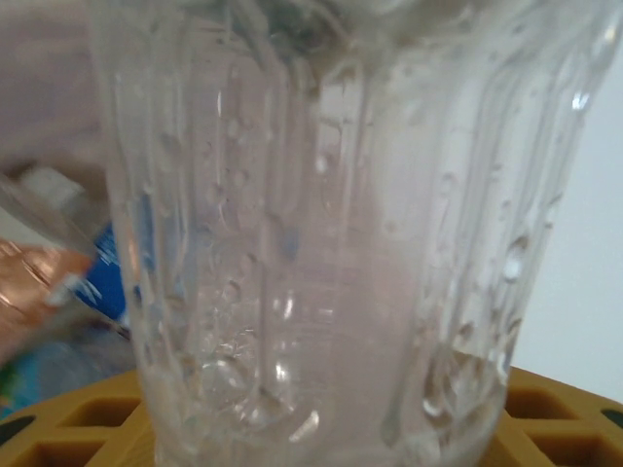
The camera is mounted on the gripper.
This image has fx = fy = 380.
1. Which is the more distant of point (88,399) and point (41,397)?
point (41,397)
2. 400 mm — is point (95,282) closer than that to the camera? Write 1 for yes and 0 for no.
1
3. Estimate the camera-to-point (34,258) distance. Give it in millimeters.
around 146 mm
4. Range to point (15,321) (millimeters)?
around 145 mm
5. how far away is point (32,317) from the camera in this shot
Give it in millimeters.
around 149 mm
